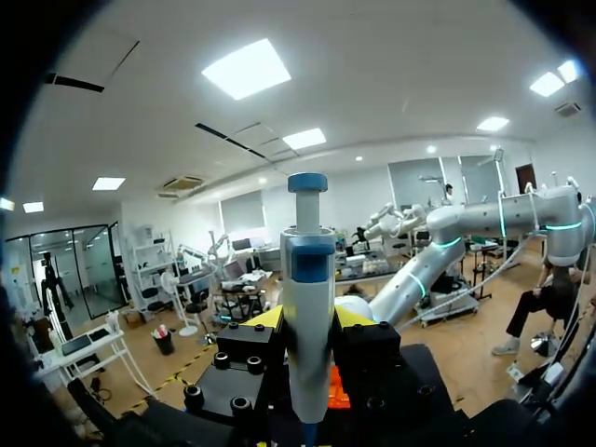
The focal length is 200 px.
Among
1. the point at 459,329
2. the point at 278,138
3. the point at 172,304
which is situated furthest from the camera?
the point at 172,304

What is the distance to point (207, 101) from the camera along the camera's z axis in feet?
4.635

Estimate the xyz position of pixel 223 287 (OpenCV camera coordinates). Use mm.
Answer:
(-894, 573, 1910)

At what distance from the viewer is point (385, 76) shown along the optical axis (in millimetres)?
1418

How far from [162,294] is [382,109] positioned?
17.174ft

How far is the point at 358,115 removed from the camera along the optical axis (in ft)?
7.502

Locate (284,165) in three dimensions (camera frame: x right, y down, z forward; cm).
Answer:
(-45.7, -135.6, 376.7)

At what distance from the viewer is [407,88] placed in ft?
5.153

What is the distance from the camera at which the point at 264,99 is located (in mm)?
1653

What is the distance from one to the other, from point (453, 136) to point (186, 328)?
19.578ft

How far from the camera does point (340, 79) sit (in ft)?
4.882

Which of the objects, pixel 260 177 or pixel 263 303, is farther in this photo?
pixel 260 177

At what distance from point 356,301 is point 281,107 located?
220.3 cm

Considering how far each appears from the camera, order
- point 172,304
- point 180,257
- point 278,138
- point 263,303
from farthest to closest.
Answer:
point 172,304, point 263,303, point 278,138, point 180,257

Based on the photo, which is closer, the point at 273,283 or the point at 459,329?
the point at 459,329

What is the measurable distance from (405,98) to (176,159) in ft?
10.834

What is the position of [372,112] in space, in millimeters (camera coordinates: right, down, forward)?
(879, -1628, 2193)

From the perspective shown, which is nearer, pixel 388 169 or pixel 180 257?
pixel 180 257

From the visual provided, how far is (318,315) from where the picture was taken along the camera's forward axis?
0.251ft

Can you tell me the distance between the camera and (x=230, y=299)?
2.742 meters

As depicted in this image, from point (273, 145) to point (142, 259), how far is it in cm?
379.2

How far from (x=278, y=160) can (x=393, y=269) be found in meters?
3.017

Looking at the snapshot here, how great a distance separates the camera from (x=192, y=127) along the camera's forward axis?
1736 mm
